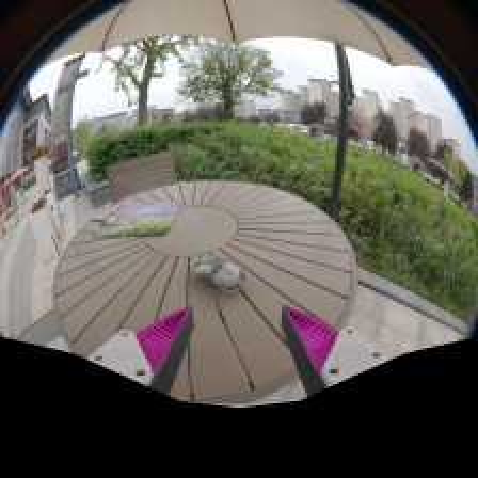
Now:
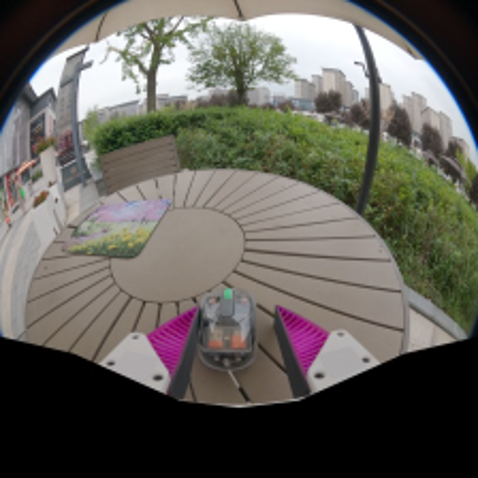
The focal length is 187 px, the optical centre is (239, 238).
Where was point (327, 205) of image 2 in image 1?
[296, 204]
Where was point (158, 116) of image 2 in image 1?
[150, 129]
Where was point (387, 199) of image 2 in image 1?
[363, 203]
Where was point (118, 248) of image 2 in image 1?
[149, 231]
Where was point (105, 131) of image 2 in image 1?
[99, 142]
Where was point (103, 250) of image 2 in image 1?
[136, 233]
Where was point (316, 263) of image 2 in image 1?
[285, 235]
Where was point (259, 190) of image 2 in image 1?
[246, 195]
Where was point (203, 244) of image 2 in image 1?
[212, 226]
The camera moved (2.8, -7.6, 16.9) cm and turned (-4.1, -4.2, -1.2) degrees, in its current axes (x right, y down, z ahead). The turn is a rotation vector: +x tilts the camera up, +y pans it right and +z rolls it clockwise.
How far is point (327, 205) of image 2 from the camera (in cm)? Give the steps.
In image 1: (296, 204)
Lens distortion: too large to triangulate
Estimated depth ≈ 42.6 cm
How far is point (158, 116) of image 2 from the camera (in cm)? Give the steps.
In image 1: (150, 129)
Lens distortion: too large to triangulate
Estimated depth ≈ 281.6 cm
